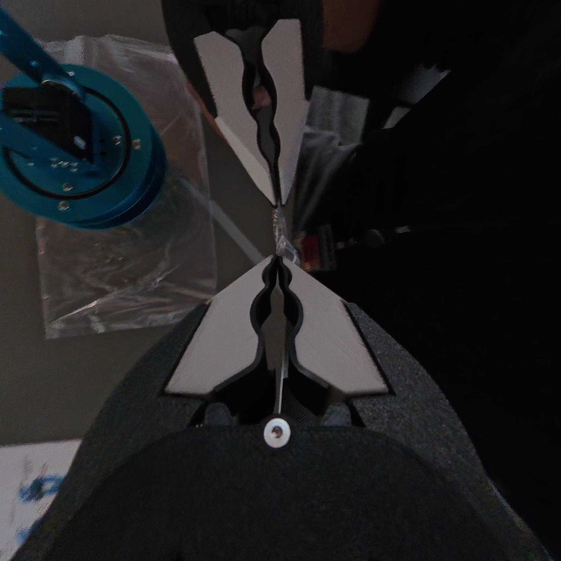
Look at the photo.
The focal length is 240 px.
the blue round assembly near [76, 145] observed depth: 15.7cm
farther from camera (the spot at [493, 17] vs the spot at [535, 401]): the spot at [493, 17]
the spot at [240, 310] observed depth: 9.2cm
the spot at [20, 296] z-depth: 23.8cm
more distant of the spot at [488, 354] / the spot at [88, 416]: the spot at [88, 416]
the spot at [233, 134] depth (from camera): 14.7cm
